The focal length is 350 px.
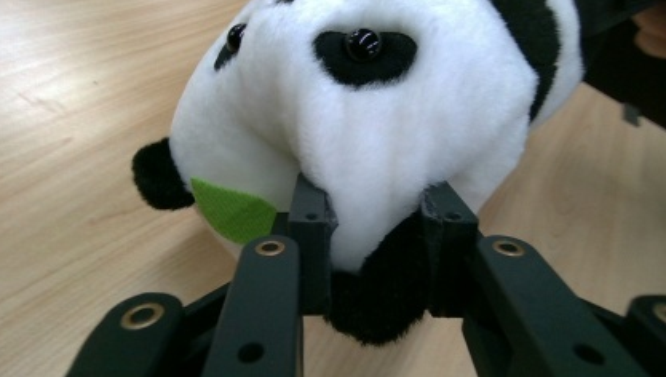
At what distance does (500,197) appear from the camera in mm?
279

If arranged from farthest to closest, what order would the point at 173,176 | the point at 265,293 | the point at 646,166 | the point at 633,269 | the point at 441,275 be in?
the point at 646,166 > the point at 633,269 > the point at 173,176 > the point at 441,275 > the point at 265,293

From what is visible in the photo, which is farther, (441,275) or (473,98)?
(473,98)

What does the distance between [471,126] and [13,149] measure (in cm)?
23.8

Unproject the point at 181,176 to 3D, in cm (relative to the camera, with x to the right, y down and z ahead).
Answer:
(-6.4, -0.5, 14.6)

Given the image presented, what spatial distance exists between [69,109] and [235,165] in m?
0.160

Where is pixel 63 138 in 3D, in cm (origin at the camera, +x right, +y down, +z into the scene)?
(-16.2, -3.0, 20.5)

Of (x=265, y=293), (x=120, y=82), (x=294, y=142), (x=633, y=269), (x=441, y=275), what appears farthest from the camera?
(x=633, y=269)

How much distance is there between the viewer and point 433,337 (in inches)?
7.61

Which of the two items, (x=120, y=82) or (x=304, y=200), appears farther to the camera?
(x=120, y=82)

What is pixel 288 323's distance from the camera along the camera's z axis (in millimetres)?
54

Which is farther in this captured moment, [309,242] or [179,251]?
[179,251]

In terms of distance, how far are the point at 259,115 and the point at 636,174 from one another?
0.417 metres

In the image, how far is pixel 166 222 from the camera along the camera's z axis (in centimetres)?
19.1

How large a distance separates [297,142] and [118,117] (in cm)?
18.2

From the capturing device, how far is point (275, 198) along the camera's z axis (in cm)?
13.3

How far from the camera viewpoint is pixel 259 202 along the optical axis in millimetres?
136

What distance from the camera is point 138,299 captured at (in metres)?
0.062

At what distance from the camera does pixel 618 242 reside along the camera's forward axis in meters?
0.287

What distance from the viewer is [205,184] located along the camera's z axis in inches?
5.53

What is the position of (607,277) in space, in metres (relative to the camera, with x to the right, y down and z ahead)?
(0.207, 0.067, 0.259)

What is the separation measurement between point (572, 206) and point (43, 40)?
0.435 m

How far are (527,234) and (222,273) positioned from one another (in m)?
0.222
